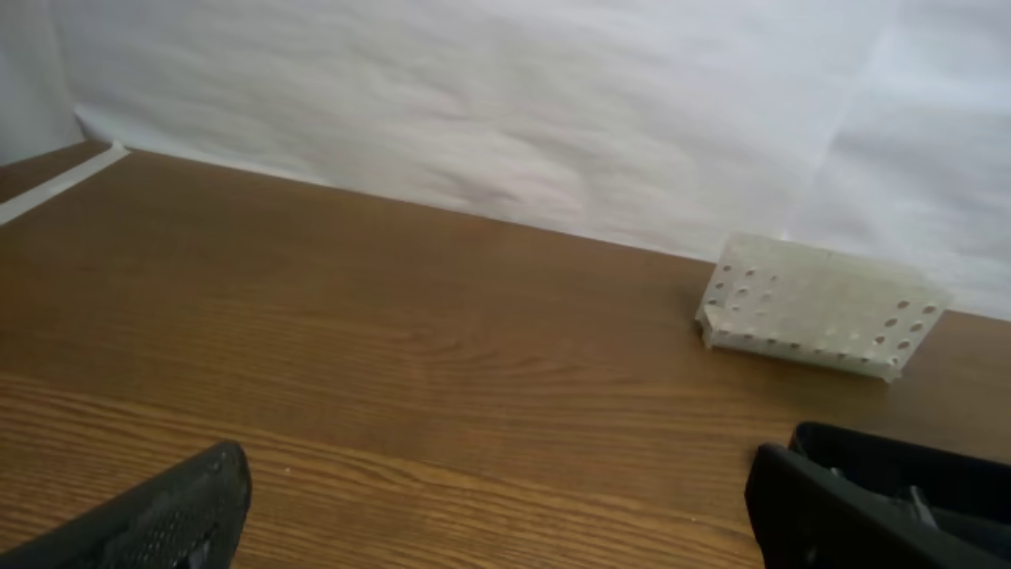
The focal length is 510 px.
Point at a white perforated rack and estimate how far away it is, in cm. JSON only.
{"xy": [830, 308], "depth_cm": 45.0}
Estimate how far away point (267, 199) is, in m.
0.589
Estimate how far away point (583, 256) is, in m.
0.597
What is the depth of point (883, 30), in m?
0.503
